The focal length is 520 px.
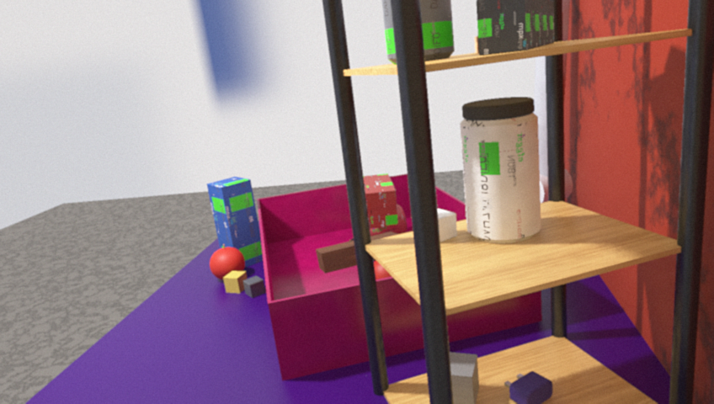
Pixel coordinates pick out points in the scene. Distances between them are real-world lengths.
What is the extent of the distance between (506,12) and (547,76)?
252 mm

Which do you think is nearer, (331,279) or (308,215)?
(331,279)

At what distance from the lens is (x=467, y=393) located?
0.60 metres

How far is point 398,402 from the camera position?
2.094 ft

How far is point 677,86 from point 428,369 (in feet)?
1.33

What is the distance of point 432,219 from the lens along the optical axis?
40.2 cm

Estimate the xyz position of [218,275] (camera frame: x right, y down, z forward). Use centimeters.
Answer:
(-28.8, 15.3, 107.3)

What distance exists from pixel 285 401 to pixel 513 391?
29.0 cm

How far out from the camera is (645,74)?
639mm

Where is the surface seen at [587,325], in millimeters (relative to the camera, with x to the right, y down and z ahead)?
(341, 182, 764)

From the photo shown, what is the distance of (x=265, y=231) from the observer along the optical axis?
1.28 meters

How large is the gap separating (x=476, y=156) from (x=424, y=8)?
165 millimetres

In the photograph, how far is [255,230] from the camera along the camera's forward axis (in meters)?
1.16

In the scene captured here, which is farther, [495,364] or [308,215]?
[308,215]

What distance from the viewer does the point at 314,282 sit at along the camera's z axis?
102.6cm

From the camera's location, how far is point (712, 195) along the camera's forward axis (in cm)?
49.7

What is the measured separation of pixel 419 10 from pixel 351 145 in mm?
230

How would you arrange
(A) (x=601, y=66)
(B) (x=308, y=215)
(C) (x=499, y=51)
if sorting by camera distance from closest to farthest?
(C) (x=499, y=51), (A) (x=601, y=66), (B) (x=308, y=215)

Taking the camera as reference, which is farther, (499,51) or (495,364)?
(495,364)

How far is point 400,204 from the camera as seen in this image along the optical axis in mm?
1336

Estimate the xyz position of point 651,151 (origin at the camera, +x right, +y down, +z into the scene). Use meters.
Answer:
(0.364, -0.063, 0.639)

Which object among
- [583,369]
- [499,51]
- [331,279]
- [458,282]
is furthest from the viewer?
[331,279]

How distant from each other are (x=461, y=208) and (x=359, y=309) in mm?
391
